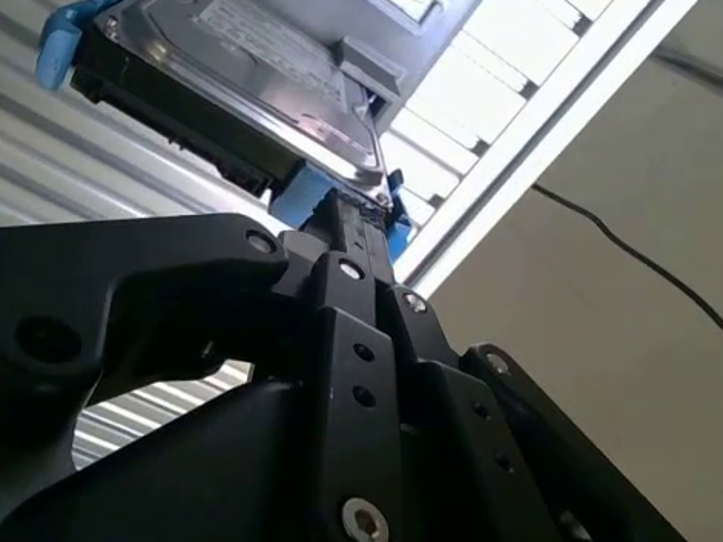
Which one is farther, camera-wise: point (485, 163) or point (200, 65)? Tell me briefly. -> Seen from the camera, of point (485, 163) and point (200, 65) the further one is point (485, 163).
What is the Euclidean distance between point (542, 263) and point (200, 65)? Tell me briefly. -> Going straight from point (542, 263) to point (200, 65) covers 126.8 cm.
Taking 5.6 cm as the threshold, is point (617, 493) beyond it from the camera? -> Yes
Point (542, 263) and point (538, 59): which one is nearer to the camera? Tell me briefly. -> Checking point (542, 263) against point (538, 59), the one with less depth is point (538, 59).
